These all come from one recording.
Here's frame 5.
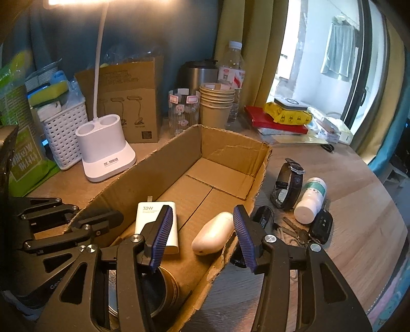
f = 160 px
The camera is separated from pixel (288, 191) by 19.5 centimetres.
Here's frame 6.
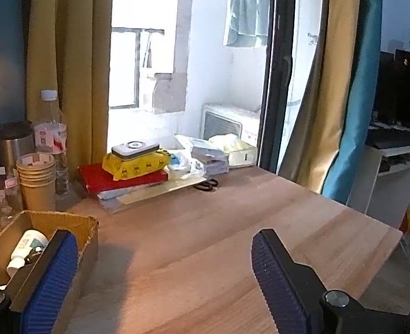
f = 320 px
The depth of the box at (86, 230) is 46.6 centimetres.
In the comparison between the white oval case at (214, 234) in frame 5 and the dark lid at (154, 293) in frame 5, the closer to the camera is the dark lid.
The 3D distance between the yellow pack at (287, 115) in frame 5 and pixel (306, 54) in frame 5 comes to 214.0 centimetres.
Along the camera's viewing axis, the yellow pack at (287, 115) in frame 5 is 35.1 centimetres out.
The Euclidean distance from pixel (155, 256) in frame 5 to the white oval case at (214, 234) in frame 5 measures 7.4 centimetres.
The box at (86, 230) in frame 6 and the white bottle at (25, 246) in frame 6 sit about 9.9 centimetres from each other.
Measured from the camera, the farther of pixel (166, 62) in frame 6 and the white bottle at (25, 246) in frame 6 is pixel (166, 62) in frame 6.
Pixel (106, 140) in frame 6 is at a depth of 71.6 centimetres.
